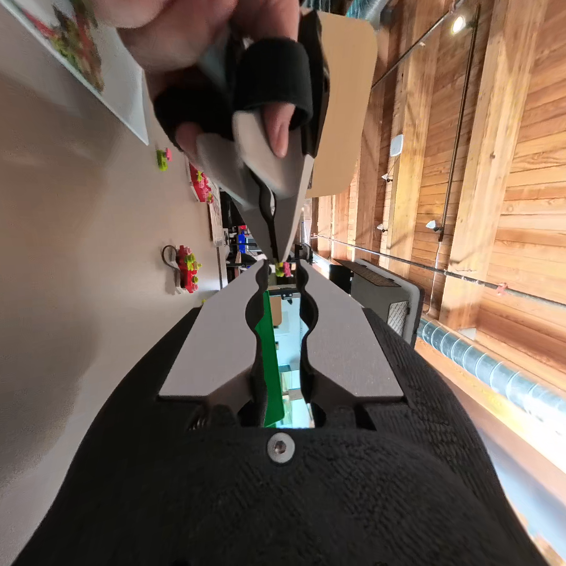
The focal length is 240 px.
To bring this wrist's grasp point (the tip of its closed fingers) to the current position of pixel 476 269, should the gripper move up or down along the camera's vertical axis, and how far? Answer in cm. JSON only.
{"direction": "up", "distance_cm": 13.5}

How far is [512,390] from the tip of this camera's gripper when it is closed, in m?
2.322

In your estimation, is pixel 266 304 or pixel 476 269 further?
pixel 476 269

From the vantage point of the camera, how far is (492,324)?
2.589 meters

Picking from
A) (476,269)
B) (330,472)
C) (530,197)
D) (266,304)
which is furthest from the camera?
(476,269)

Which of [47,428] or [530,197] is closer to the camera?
[47,428]

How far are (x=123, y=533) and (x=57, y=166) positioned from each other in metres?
0.106

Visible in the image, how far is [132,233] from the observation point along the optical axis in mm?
134

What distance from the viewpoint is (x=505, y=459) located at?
1802 mm

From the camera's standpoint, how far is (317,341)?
3.17 inches

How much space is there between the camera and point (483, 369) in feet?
6.118

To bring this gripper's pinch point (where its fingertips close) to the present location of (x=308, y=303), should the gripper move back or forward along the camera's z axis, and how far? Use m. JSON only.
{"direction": "back", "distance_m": 0.052}

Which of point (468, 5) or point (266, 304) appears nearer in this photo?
point (266, 304)

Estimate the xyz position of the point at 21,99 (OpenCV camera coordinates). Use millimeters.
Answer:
(-77, -55, 71)

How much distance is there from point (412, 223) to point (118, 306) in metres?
4.186

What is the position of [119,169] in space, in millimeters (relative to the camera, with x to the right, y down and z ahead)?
(-85, -59, 123)

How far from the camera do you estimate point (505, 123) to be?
218.0 cm

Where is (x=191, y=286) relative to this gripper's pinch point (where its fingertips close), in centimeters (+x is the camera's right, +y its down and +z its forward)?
(-8.1, 1.7, 5.8)

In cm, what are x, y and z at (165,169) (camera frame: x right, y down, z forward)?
(-9.3, -9.0, 18.9)

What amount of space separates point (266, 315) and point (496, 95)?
3.049m

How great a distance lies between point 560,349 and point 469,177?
173.4 cm

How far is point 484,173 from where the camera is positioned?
89.82 inches

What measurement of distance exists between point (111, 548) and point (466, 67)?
4198mm

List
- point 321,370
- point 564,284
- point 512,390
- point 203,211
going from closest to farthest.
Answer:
point 321,370 → point 203,211 → point 512,390 → point 564,284

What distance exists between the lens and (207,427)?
5.8 cm

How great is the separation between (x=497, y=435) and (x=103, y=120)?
2.969 m

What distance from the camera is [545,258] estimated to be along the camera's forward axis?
2.090 m
